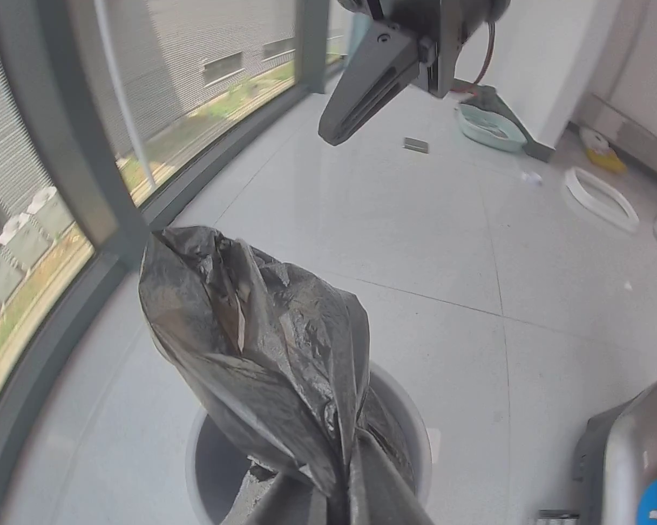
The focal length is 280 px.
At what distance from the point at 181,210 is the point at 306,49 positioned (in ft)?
4.076

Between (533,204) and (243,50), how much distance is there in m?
1.327

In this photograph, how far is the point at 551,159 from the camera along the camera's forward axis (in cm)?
138.3

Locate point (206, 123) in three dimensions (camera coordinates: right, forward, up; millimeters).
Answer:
(-438, 921, 510)

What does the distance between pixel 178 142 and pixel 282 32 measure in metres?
0.899

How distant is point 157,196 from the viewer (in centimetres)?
74.9

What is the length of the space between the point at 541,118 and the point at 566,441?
1568 mm

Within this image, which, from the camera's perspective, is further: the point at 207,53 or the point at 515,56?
the point at 515,56

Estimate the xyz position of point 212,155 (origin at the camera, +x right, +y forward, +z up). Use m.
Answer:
(-0.403, 0.915, 0.378)

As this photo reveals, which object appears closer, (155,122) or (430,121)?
(155,122)

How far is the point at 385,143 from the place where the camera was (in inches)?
45.59

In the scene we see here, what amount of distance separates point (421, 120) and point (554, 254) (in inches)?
39.19

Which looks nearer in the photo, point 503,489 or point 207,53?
point 503,489

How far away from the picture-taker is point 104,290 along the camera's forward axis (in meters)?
0.552

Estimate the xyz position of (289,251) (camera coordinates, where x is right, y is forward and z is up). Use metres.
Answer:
(-0.097, 0.700, 0.029)

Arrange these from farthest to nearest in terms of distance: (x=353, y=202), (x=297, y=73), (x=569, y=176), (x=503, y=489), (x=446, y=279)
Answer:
1. (x=297, y=73)
2. (x=569, y=176)
3. (x=353, y=202)
4. (x=446, y=279)
5. (x=503, y=489)

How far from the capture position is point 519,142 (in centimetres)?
127.4

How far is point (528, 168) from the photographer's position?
3.977ft

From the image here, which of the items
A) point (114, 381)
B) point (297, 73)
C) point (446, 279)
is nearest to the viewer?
point (114, 381)

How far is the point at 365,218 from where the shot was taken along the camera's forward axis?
80.5 centimetres

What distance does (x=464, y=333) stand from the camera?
1.895 ft

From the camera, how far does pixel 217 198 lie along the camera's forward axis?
82.4cm

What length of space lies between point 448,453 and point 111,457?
24.08 inches
